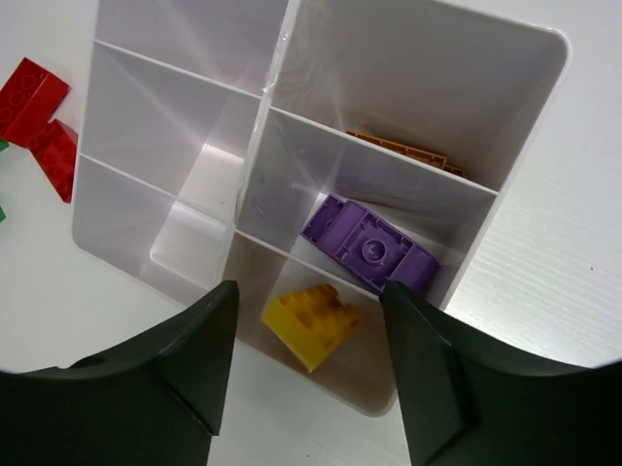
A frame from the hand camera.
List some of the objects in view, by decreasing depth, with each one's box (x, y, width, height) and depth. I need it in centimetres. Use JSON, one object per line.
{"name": "red toy block", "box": [0, 58, 69, 90], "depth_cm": 29.6}
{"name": "red toy block", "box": [28, 119, 49, 84], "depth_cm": 28.5}
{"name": "white plastic organizer box", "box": [72, 0, 496, 416], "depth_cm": 24.2}
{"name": "brown plastic toy part", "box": [444, 164, 22, 13], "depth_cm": 23.0}
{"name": "brown plastic toy part", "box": [346, 131, 101, 38], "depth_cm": 22.5}
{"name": "purple plastic toy part", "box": [301, 195, 137, 97], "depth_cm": 20.6}

